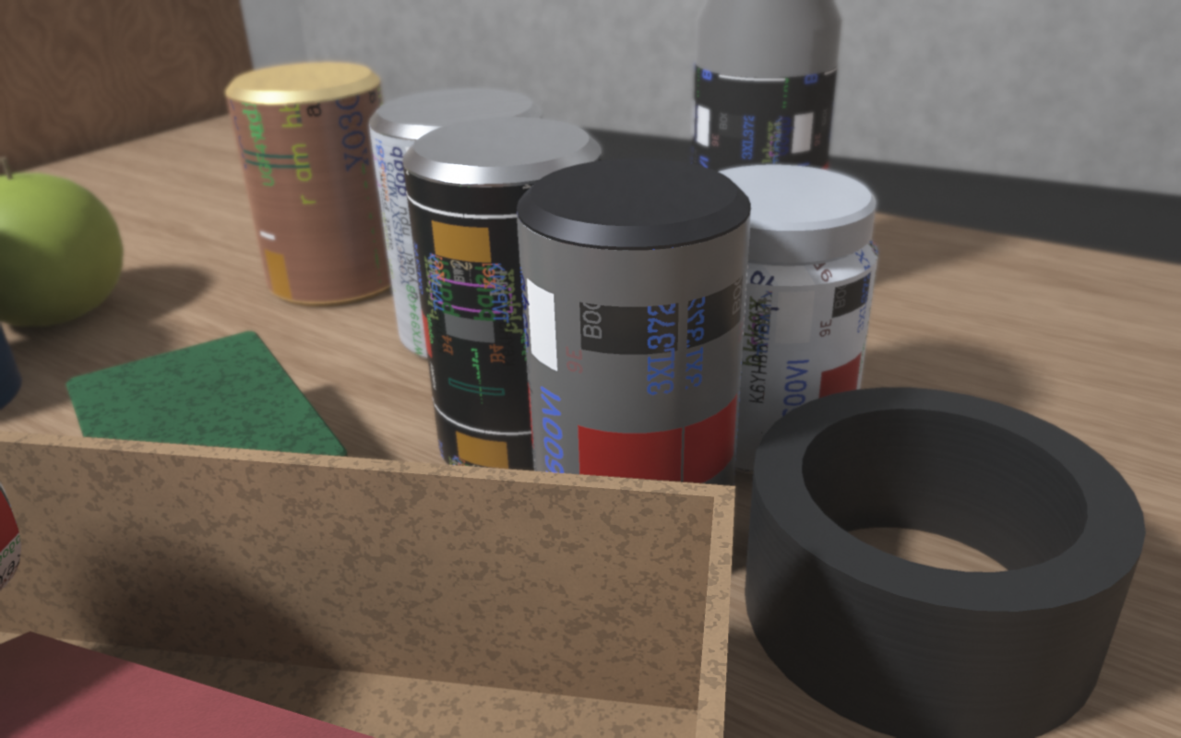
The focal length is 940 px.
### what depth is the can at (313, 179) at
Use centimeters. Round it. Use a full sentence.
In this image, the depth of the can at (313, 179) is roughly 45 centimeters.

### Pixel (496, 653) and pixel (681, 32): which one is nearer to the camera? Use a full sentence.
Depth-wise, of pixel (496, 653) and pixel (681, 32), the nearer is pixel (496, 653).

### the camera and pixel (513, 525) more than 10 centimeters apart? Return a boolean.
True

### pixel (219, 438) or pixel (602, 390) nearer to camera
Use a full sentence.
Of pixel (602, 390) and pixel (219, 438), the one nearer the lens is pixel (602, 390).

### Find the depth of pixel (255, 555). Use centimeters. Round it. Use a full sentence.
Pixel (255, 555) has a depth from the camera of 25 centimeters.

